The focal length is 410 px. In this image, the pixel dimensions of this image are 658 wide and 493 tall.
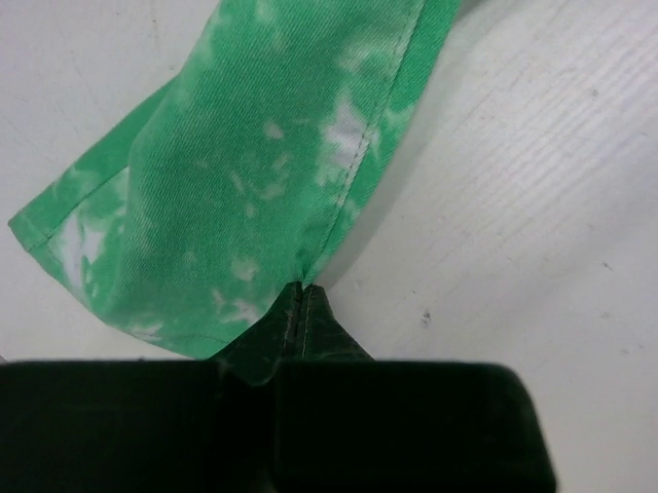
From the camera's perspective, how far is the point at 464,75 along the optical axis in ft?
0.416

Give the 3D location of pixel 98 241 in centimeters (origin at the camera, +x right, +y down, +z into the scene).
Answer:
(-8.4, -0.3, 15.1)

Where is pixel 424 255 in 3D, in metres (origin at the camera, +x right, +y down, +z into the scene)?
(0.037, 0.002, 0.144)

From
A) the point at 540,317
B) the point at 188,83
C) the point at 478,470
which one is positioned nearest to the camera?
the point at 478,470

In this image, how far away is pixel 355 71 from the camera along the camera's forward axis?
0.397 ft

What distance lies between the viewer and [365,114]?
0.415 feet

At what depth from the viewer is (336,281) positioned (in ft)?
0.499

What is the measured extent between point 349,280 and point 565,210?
0.077m

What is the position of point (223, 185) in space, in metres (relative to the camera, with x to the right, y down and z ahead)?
(-0.032, -0.022, 0.134)

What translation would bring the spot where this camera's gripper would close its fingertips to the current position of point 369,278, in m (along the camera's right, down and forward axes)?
(0.023, -0.006, 0.000)

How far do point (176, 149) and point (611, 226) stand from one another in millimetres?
143

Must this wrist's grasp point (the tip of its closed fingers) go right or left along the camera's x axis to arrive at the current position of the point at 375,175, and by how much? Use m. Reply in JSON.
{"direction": "right", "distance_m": 0.023}

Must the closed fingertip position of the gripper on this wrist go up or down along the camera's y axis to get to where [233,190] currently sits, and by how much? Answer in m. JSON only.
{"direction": "up", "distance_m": 0.037}

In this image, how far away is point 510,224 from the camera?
0.136m

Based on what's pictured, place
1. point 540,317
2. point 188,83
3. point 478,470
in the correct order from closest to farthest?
1. point 478,470
2. point 188,83
3. point 540,317

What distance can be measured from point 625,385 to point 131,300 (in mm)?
183

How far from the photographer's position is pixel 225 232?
14.1 centimetres

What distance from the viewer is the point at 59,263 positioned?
0.160 meters

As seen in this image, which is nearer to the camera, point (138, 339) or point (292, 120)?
point (292, 120)

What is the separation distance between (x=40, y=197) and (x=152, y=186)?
64 mm

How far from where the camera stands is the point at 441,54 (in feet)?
0.414

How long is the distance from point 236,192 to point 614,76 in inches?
4.81

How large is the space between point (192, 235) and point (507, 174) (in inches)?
4.24

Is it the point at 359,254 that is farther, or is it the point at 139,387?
the point at 359,254

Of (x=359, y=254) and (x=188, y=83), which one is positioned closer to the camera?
(x=188, y=83)

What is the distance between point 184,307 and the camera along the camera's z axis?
0.153 meters

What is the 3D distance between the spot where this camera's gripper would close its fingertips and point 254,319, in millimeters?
23
